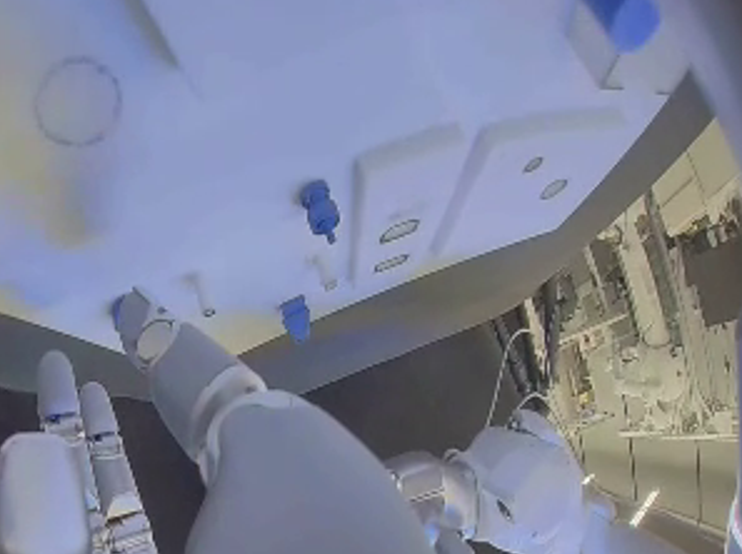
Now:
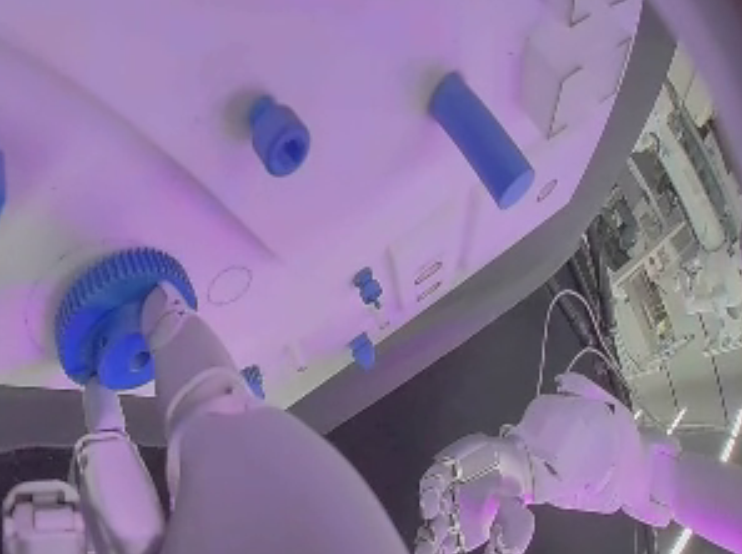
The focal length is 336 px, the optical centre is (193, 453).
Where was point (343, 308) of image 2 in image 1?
[283, 235]
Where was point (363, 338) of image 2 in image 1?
[299, 302]
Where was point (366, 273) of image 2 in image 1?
[320, 187]
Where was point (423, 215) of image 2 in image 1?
[417, 128]
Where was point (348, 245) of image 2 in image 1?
[304, 115]
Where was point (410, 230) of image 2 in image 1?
[396, 143]
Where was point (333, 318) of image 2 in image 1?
[264, 251]
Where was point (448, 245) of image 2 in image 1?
[432, 202]
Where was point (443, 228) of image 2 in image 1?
[435, 168]
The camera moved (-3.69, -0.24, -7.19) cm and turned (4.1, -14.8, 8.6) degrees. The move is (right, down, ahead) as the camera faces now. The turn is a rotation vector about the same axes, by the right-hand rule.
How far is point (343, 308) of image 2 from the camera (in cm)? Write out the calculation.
In image 1: (283, 235)
Lens distortion: too large to triangulate
Estimated depth ≈ 22.1 cm
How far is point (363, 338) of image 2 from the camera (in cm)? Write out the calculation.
In image 1: (299, 302)
Lens distortion: too large to triangulate
Estimated depth ≈ 28.0 cm
